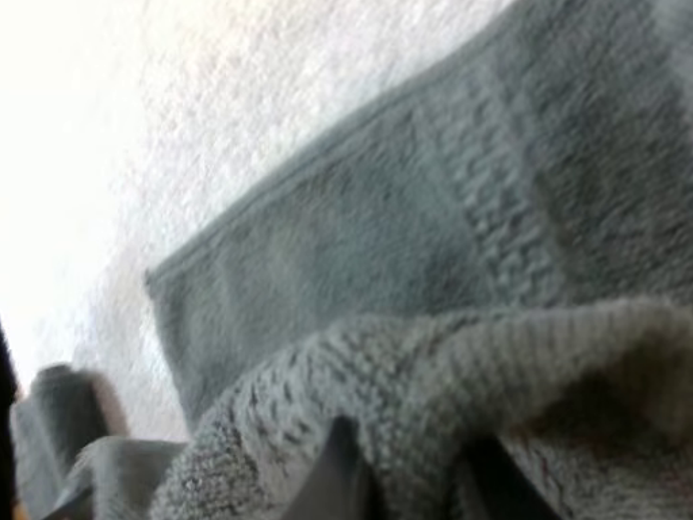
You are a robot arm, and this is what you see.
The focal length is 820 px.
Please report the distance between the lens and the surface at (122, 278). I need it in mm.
The range from the camera to the surface at (122, 278) is 393 millimeters.
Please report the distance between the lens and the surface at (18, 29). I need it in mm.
The range from the camera to the surface at (18, 29) is 441 millimeters.
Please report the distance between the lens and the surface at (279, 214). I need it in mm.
The range from the camera to the surface at (279, 214) is 261 millimeters.
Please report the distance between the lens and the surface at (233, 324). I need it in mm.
The range from the camera to the surface at (233, 324) is 299 millimeters.
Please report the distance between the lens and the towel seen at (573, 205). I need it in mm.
The range from the camera to the towel seen at (573, 205) is 168 millimeters.
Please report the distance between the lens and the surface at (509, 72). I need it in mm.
The range from the camera to the surface at (509, 72) is 175 millimeters.
